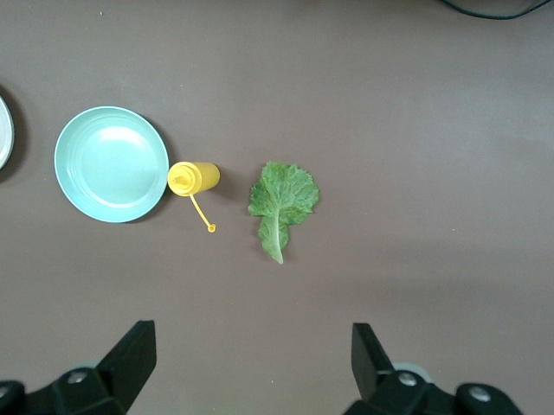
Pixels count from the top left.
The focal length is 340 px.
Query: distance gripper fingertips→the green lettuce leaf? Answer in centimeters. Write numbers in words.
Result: forty-three centimetres
